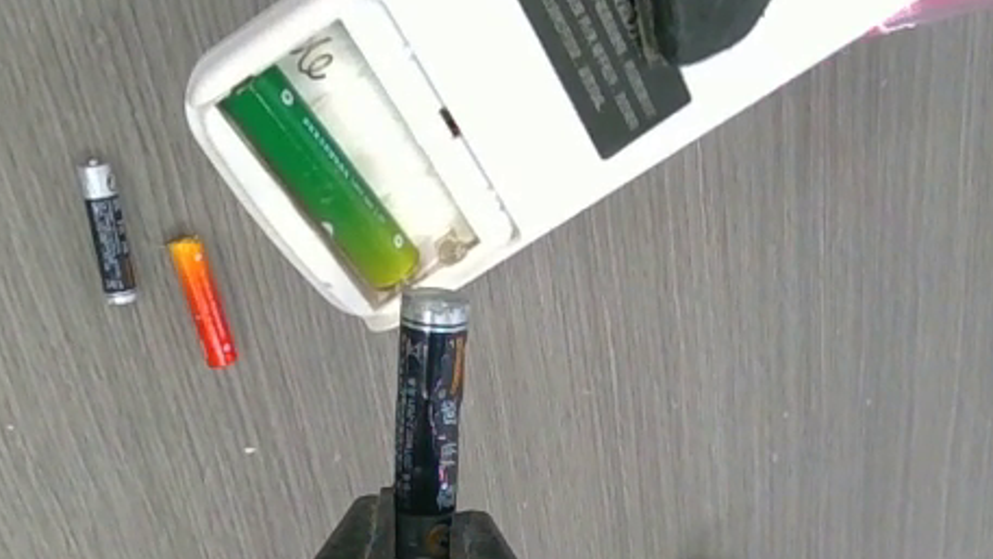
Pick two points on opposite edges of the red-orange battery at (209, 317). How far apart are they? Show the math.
True span ≈ 4.4 cm
Edge pixels: (182, 237), (226, 366)
Apparent span = √((226 − 182)² + (366 − 237)²) = 136 px
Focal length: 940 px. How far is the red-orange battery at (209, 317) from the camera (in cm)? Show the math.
Depth = focal length × true span / apparent span = 940 × 4.4 / 136 = 30.4 cm
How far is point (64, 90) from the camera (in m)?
0.268
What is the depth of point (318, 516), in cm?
35.2
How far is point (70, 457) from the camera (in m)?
0.303
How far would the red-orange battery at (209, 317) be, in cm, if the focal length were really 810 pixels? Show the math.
Depth = focal length × true span / apparent span = 810 × 4.4 / 136 = 26.2 cm
